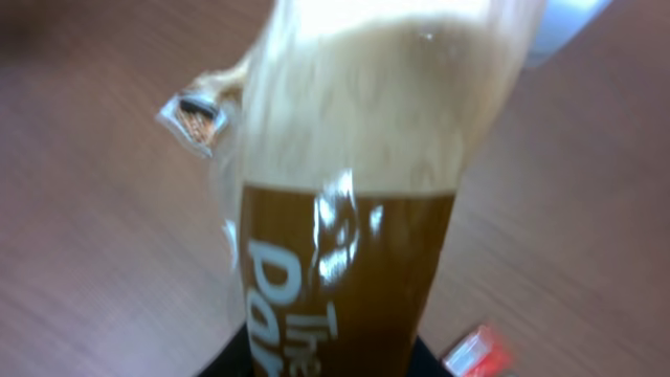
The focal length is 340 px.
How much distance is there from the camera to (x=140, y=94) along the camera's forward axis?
0.279 meters

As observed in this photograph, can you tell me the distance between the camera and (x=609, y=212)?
0.856 feet

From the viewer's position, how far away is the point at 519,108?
27.1 cm

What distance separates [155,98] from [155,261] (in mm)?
132

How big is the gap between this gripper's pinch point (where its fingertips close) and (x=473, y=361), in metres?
0.206

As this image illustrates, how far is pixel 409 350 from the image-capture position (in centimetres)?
6.3

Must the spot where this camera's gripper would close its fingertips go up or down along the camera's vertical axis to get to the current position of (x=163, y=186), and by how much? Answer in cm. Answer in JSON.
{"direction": "up", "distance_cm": 3.5}

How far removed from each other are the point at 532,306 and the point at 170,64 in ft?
1.135

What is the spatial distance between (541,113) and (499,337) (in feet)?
0.583

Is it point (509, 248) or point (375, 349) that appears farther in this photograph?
point (509, 248)

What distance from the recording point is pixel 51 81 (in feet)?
0.924

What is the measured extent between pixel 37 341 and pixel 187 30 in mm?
274

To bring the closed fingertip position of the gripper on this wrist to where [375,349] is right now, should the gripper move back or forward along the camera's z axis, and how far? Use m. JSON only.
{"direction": "back", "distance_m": 0.033}

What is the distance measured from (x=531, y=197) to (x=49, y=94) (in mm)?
400

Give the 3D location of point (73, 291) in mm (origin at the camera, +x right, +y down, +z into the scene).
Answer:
(-202, 82, 263)

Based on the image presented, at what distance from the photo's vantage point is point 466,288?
0.844ft

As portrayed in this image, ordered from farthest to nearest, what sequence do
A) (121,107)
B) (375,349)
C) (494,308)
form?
(121,107) → (494,308) → (375,349)

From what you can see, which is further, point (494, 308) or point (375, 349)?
point (494, 308)

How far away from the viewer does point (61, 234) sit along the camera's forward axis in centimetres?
26.8

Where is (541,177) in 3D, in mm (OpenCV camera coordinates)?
(165, -8, 265)

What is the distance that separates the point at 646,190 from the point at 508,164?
10.8 centimetres

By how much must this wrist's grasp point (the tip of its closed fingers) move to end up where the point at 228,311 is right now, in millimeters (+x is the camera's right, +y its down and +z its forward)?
(-79, 60, 164)

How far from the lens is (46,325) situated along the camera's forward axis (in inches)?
10.29

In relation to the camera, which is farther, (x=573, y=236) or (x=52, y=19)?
(x=52, y=19)

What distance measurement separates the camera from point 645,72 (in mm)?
271

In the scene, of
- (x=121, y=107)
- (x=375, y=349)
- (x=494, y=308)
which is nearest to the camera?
(x=375, y=349)

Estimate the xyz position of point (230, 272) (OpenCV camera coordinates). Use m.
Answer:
(-0.078, 0.066, 0.262)
